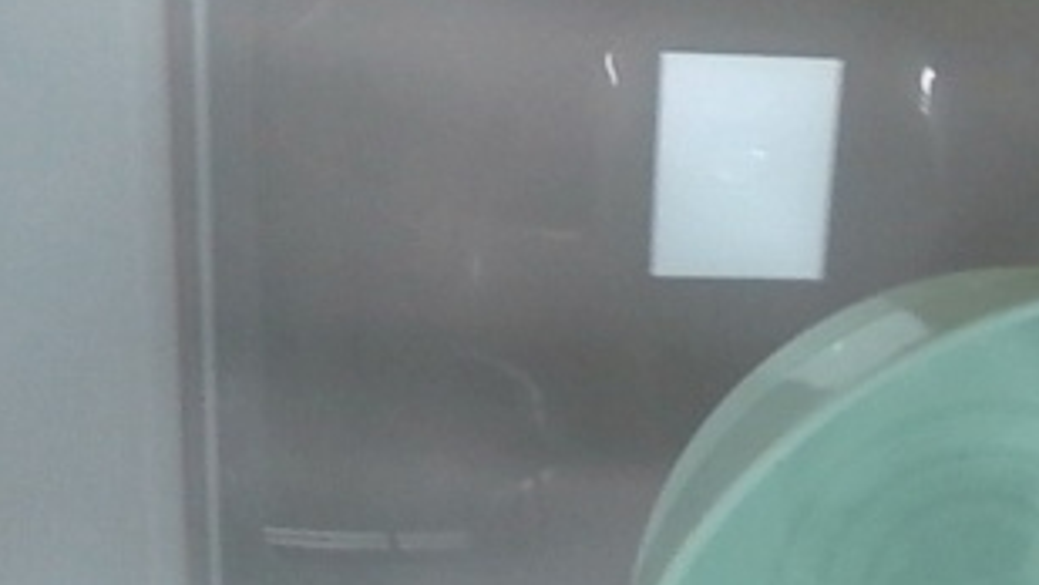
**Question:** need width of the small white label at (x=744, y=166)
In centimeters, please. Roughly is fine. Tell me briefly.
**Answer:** In reality, the small white label at (x=744, y=166) is 4 centimetres wide.

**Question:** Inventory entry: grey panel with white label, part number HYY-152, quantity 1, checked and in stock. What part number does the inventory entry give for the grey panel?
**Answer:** The part number given for the grey panel is HYY-152.

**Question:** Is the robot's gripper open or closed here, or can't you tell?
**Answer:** Can't tell, no gripper visible

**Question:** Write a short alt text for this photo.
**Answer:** Round green object and white rectangle against a grey surface

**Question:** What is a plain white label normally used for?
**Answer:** It is normally used for marking something with a name or other information.

